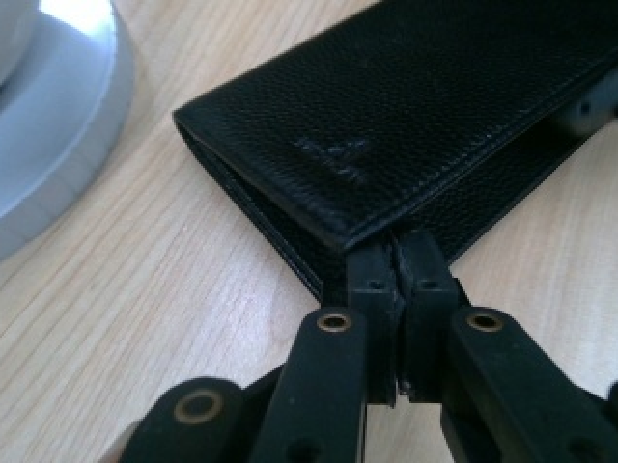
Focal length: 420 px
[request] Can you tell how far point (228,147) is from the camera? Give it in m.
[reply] The z-distance from the camera to point (228,147) is 0.102 m.
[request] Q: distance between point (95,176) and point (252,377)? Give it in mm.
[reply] The direct distance between point (95,176) and point (252,377) works out to 87 mm.
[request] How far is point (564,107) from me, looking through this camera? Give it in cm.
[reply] The range from the camera to point (564,107) is 10.7 cm.
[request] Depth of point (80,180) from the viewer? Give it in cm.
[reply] Seen from the camera, point (80,180) lies at a depth of 14.2 cm.
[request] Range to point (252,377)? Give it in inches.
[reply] In this image, the depth of point (252,377) is roughly 4.8 in.
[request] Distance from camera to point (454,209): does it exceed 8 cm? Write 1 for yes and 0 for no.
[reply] 1
